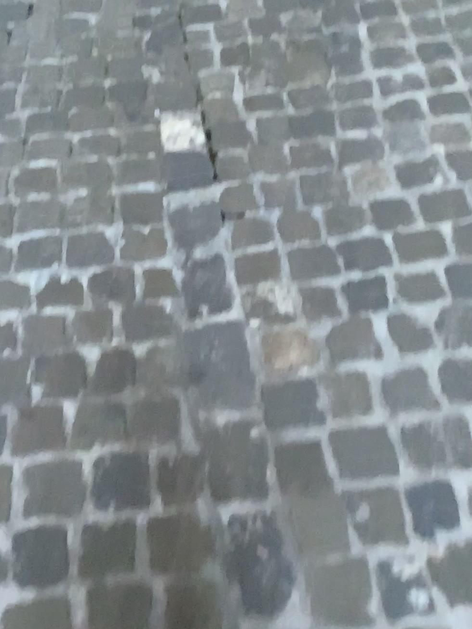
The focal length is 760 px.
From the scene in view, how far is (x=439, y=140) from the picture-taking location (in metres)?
1.73

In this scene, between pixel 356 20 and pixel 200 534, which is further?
pixel 356 20

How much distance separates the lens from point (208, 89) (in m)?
1.90

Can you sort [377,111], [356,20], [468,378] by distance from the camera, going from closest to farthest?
[468,378]
[377,111]
[356,20]

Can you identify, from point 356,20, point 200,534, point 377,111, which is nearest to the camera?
point 200,534

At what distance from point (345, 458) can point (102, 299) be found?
56 cm

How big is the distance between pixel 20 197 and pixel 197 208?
0.40 metres

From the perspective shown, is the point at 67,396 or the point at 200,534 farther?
the point at 67,396

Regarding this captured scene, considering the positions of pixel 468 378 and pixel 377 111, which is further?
pixel 377 111

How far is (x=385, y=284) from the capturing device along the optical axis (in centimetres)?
148

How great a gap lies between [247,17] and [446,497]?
1.45 metres

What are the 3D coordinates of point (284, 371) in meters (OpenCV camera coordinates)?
(0.09, 0.10, 1.38)

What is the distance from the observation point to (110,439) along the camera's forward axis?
4.30ft

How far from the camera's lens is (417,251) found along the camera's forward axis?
1528 mm

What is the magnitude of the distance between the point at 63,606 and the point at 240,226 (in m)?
0.82

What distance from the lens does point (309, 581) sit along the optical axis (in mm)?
1157

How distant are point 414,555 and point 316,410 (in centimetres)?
28

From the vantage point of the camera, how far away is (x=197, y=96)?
6.19 ft

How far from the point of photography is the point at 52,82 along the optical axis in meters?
1.94

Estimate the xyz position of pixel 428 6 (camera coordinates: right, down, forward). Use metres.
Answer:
(0.53, -0.84, 2.06)

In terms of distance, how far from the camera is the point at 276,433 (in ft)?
4.31

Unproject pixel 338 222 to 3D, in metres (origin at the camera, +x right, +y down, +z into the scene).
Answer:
(0.21, -0.19, 1.59)

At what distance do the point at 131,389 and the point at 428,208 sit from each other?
0.73 metres
